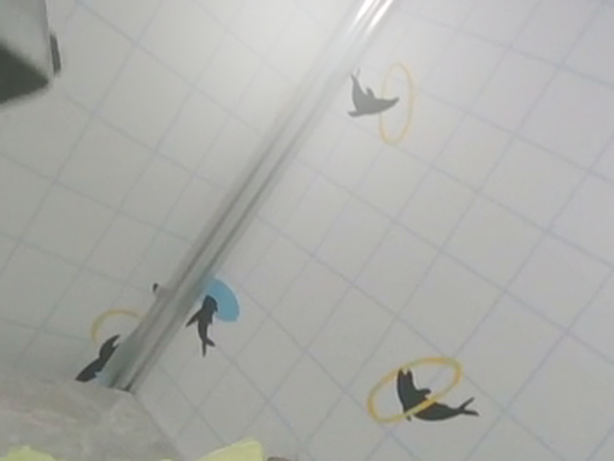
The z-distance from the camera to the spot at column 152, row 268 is 35.2 inches.
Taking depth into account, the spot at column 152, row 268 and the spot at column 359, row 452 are 13.9 inches apart.
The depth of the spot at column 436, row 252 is 30.0 inches.
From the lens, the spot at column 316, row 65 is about 35.4 inches away.
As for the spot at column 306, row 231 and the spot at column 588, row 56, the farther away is the spot at column 306, row 231.
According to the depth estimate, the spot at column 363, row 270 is 31.6 inches from the camera.
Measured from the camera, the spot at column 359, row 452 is 28.8 inches away.
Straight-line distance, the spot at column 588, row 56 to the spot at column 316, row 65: 12.5 inches.
